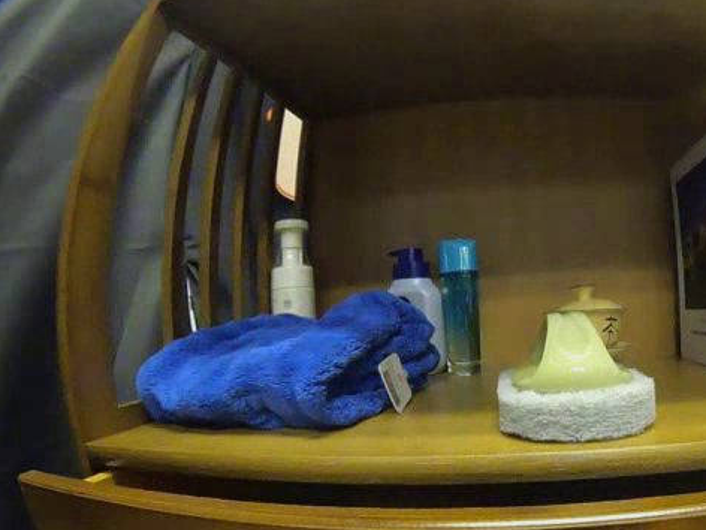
- Point to a crumpled blue towel, then give the depth in mm.
- [284, 367], 251 millimeters
